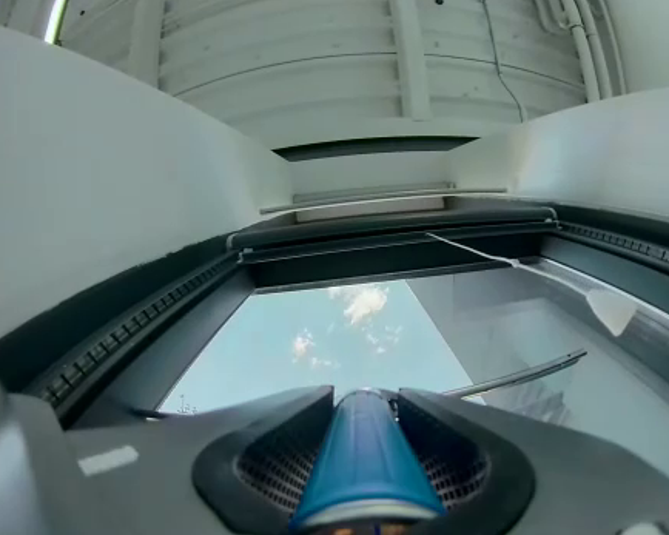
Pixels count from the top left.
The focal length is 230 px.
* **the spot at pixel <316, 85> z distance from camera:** 121.4 centimetres
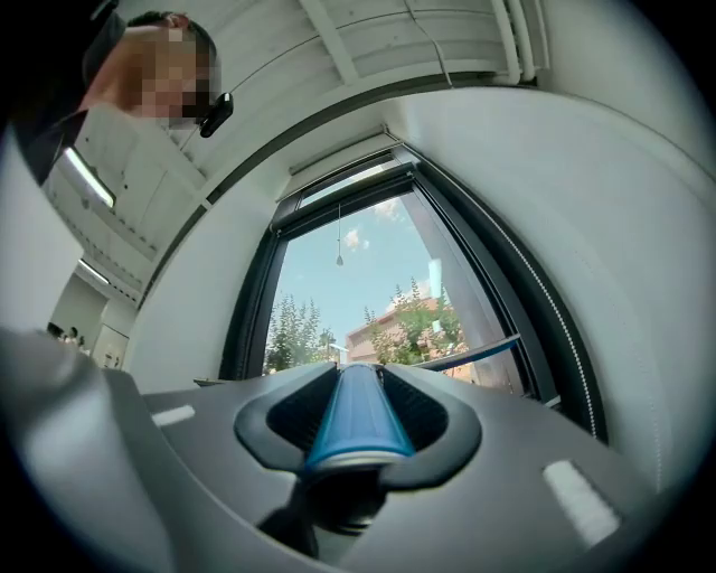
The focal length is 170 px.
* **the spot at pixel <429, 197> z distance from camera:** 49.7 centimetres
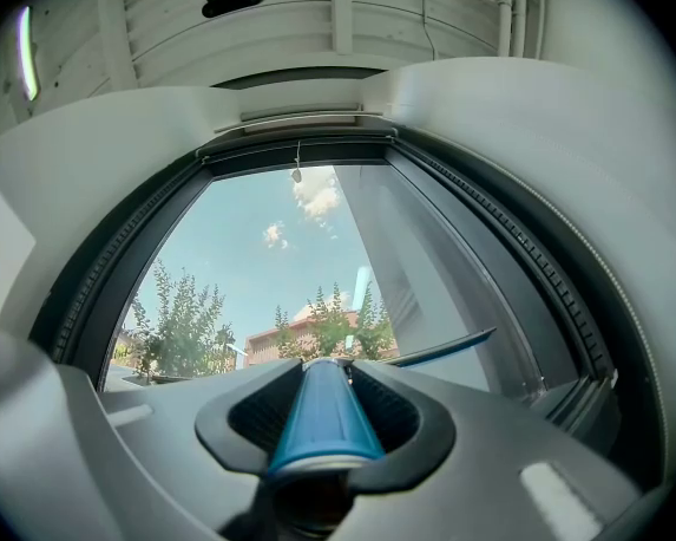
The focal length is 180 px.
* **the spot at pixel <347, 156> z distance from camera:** 56.9 centimetres
